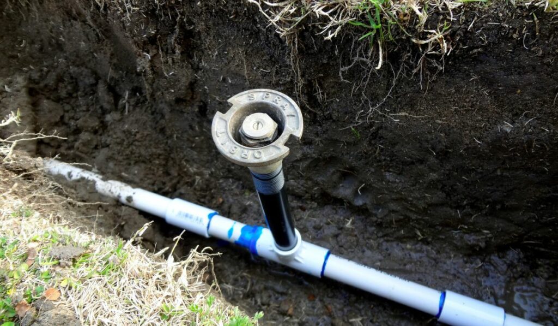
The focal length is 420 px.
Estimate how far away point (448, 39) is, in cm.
33.5
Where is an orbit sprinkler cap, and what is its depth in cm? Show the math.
Position in the image: (255, 113)
Edges: (217, 147), (298, 108)
Size in the image = √((298 − 217)² + (147 − 108)²) = 90 px
Actual size ≈ 6.2 cm
Distance from the camera = focal length × actual size ÷ size in the image = 420 × 6.2 ÷ 90 = 28.9 cm
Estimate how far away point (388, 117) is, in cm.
40.2
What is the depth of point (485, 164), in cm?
39.9
